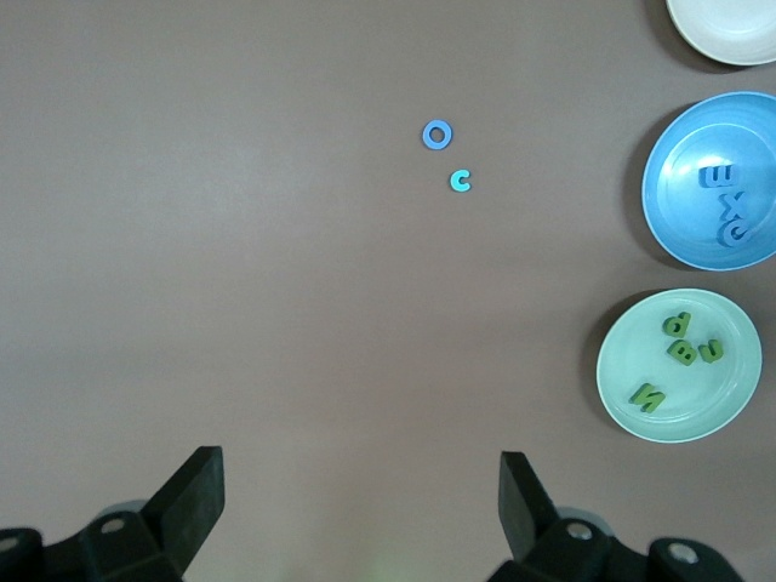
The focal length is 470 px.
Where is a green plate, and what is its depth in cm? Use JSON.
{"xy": [707, 393], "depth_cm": 59.4}
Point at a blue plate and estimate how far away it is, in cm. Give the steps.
Location: (709, 175)
Opposite edges: (709, 100), (709, 269)
Span in the image = 269 - 100 = 169 px
Physical span ≈ 19.1 cm
Depth = focal length * physical span / span in the image = 470 * 19.1 / 169 = 53.1 cm
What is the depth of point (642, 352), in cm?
58.7
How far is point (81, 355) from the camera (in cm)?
61.5
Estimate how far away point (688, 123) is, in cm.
52.7
